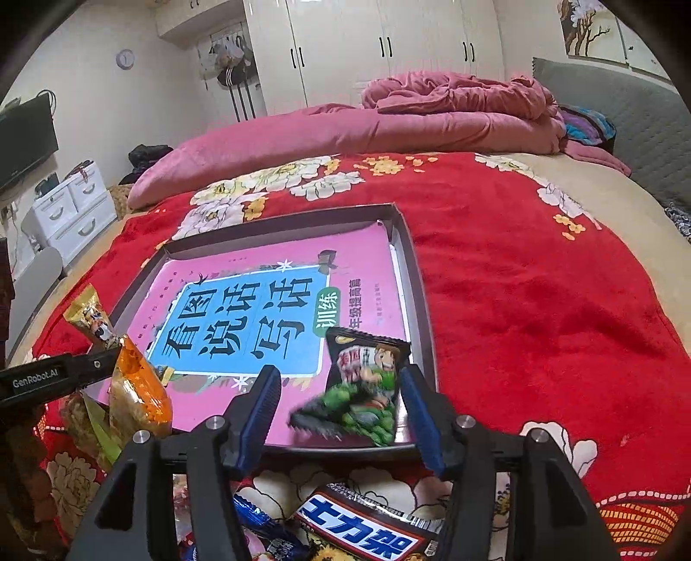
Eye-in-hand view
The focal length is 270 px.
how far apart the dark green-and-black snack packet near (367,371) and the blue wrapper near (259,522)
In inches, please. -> 4.0 in
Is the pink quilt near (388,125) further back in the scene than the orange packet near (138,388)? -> yes
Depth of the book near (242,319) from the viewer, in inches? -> 8.2 in
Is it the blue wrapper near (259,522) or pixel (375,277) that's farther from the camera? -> pixel (375,277)
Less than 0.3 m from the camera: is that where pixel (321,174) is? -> no
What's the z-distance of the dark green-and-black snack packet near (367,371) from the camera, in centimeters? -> 12.4 cm
